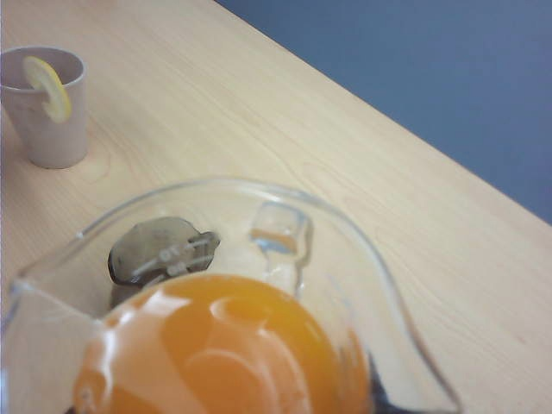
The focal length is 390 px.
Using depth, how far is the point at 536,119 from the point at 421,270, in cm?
Approximately 22.8 centimetres
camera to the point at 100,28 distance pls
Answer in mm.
Approximately 587 millimetres
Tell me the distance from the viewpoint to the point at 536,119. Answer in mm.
Approximately 450 millimetres
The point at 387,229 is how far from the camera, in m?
Approximately 0.425 metres
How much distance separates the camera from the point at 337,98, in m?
Approximately 0.595 metres
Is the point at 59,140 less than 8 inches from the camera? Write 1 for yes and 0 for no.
0
